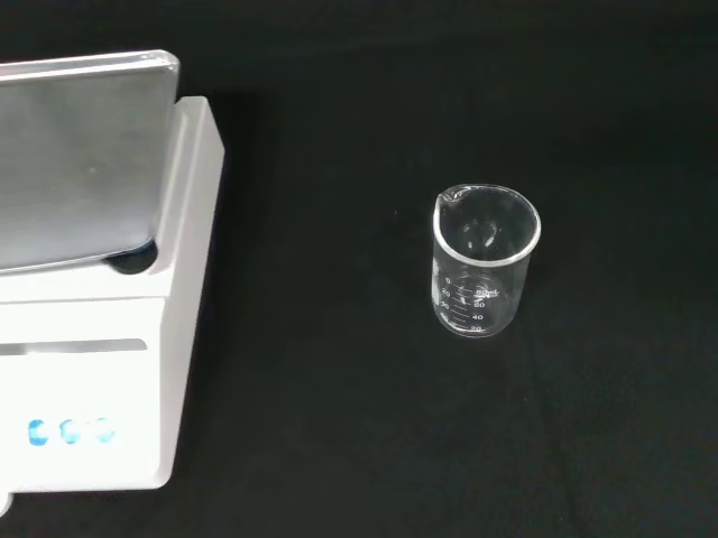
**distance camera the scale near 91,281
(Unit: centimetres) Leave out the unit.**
36.0

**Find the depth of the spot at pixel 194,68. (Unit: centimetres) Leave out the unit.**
54.3

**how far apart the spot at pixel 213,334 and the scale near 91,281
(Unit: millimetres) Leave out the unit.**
76

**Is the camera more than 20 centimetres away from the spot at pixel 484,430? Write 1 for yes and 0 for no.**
1

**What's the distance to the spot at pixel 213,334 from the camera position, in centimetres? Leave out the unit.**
40.3

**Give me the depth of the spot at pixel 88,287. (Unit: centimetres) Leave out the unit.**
35.8

